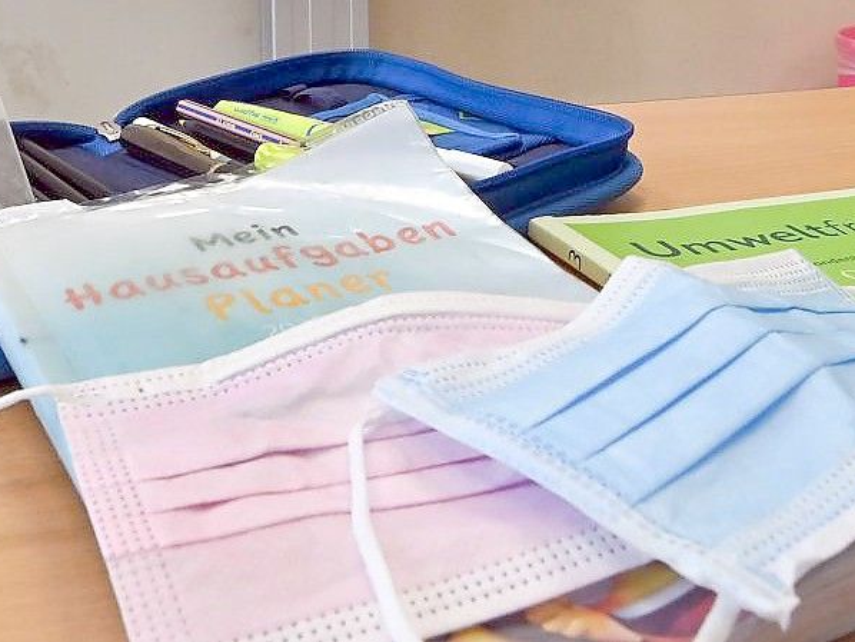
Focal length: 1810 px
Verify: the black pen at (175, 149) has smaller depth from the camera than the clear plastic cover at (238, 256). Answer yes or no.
no
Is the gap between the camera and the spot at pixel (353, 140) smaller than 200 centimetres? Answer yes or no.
yes
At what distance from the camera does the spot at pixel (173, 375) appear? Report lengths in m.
0.536 metres
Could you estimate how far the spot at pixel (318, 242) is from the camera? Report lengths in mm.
613 millimetres
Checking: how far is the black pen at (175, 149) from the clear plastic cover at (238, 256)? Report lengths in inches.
5.2 inches
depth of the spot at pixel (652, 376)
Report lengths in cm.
51.8 centimetres
